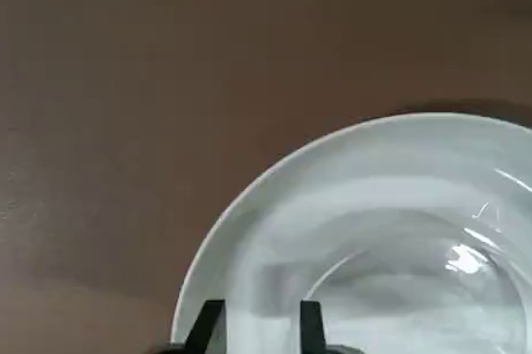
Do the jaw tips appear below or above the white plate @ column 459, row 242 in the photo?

Below

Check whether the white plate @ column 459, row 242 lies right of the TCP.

Yes

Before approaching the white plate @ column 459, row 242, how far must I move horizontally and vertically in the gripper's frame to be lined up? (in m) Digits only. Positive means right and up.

(0.072, 0.025)

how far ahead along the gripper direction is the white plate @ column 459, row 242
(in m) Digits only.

0.016

